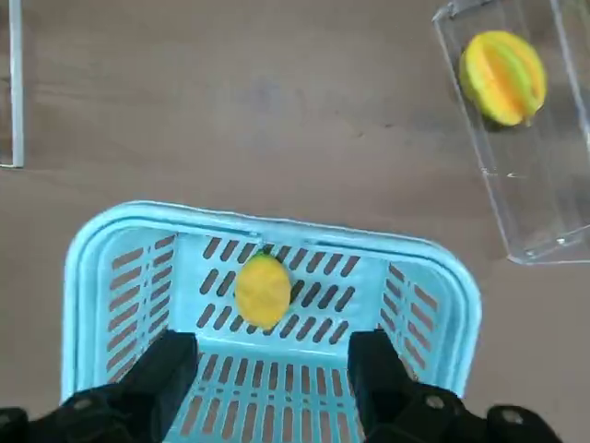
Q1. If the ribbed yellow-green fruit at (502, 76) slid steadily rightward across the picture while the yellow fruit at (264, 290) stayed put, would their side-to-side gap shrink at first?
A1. no

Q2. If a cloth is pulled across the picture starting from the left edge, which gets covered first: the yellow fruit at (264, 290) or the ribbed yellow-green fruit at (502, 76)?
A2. the yellow fruit

